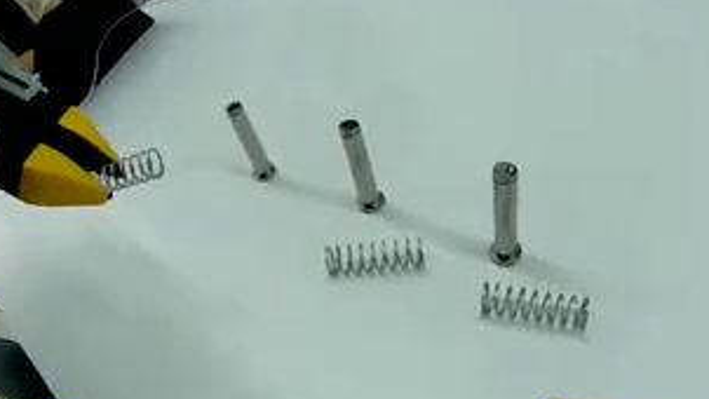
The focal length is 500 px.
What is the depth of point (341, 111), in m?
0.371
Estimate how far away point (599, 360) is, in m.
0.180
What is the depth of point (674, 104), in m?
0.273
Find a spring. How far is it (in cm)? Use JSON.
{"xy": [381, 257], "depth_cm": 25.8}
